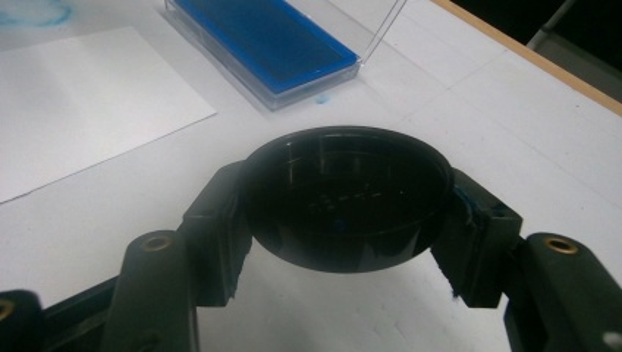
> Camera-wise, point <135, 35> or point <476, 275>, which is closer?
point <476, 275>
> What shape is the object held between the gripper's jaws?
It is round, like a shallow dish or cap.
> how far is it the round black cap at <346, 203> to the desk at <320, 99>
approximately 15.6cm
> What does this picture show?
A dark gripper holds a glossy black round object over a white table, with a sheet of white paper and a blue pad in a clear case nearby.
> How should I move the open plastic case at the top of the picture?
Hold it by its clear outer sides and keep it level, without touching the blue surface inside.
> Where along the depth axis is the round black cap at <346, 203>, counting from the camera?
approximately 8.5cm
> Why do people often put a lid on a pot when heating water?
A lid traps heat and steam, so the water boils sooner.
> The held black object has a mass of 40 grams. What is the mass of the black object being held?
40 grams
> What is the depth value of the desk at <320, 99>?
approximately 22.9cm
